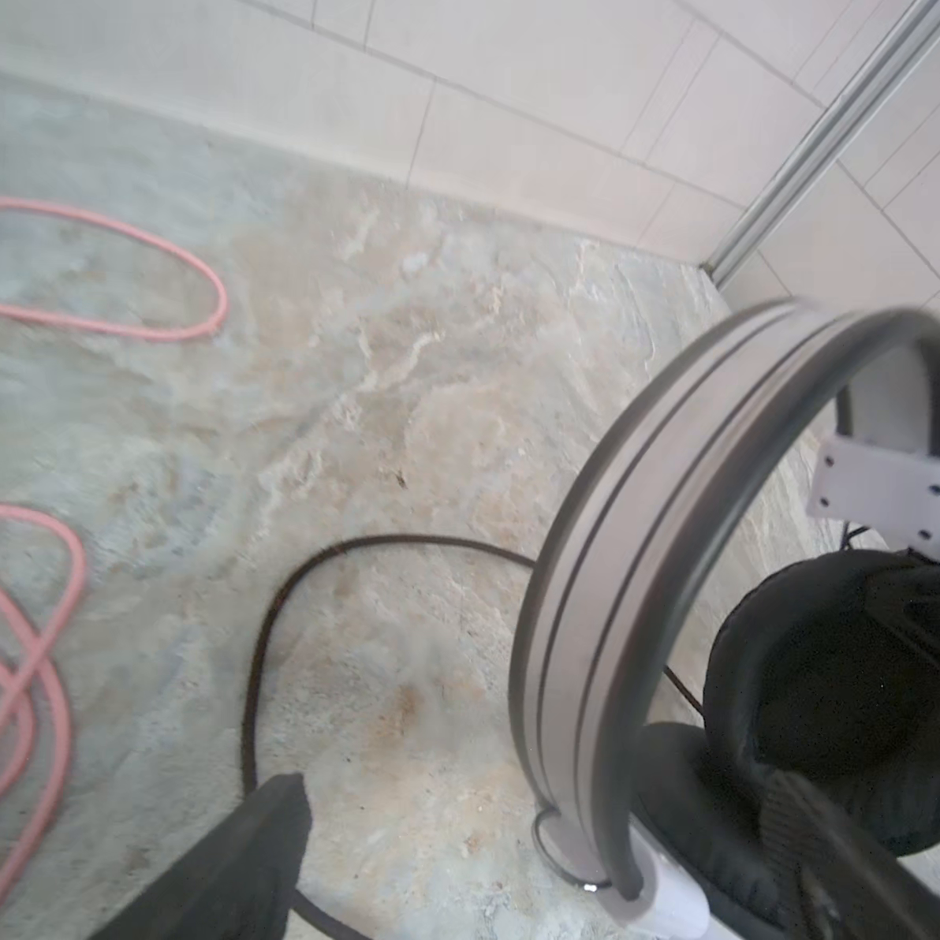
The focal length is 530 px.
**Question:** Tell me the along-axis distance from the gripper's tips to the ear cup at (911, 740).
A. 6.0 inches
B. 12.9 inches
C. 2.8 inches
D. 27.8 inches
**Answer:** C

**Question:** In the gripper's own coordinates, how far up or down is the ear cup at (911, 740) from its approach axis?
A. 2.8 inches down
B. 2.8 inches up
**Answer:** A

